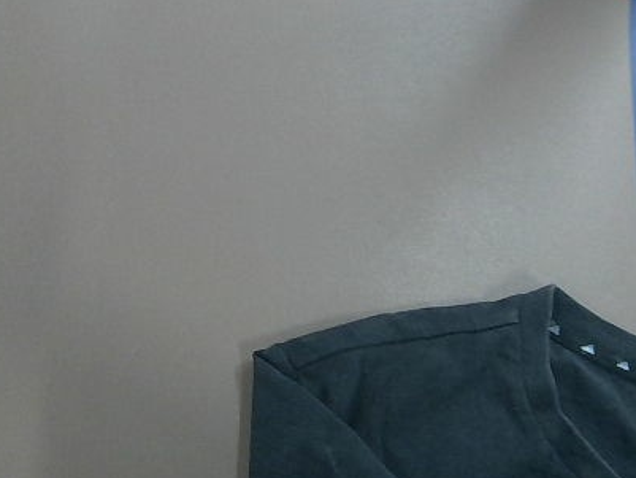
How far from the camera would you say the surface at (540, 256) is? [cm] Approximately 38.5 cm
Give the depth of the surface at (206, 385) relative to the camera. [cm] Approximately 31.4 cm
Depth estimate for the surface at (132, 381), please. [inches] Approximately 12.0 in
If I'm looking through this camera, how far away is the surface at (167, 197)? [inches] Approximately 13.3 in
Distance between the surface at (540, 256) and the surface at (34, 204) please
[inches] Approximately 9.8 in
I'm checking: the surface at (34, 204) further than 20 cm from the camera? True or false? True
